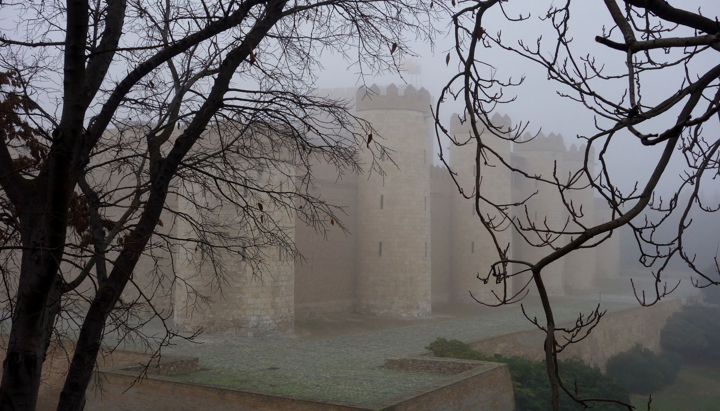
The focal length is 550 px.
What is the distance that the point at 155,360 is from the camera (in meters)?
11.0

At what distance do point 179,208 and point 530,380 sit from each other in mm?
11886

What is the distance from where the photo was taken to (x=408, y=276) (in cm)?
2238

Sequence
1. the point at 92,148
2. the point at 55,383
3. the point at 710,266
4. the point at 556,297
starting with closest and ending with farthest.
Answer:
1. the point at 92,148
2. the point at 55,383
3. the point at 556,297
4. the point at 710,266

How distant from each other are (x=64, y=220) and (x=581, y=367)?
52.1ft

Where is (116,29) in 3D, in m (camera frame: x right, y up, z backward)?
(-2.38, 1.73, -5.43)

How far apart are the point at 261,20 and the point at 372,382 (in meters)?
7.82

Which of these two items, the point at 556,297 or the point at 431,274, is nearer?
the point at 431,274

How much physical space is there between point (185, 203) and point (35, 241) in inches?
525

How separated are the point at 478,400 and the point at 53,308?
8.22m

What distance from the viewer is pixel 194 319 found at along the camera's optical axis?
55.0 feet

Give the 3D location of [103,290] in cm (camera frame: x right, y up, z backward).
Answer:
(-230, -76, -498)

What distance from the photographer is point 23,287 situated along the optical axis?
4.09m

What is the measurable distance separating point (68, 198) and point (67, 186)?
9cm

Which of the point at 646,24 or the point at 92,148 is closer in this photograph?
the point at 646,24

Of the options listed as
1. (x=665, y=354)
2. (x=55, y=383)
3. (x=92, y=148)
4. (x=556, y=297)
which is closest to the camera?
(x=92, y=148)

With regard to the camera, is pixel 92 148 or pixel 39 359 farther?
pixel 92 148

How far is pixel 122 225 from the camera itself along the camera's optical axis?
637cm

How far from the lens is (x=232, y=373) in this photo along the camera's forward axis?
11453mm

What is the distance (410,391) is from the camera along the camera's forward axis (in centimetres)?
950

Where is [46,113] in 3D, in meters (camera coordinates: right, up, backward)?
(-3.04, 0.89, -5.38)

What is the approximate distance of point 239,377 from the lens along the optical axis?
11.0 m

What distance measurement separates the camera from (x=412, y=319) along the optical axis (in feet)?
71.5
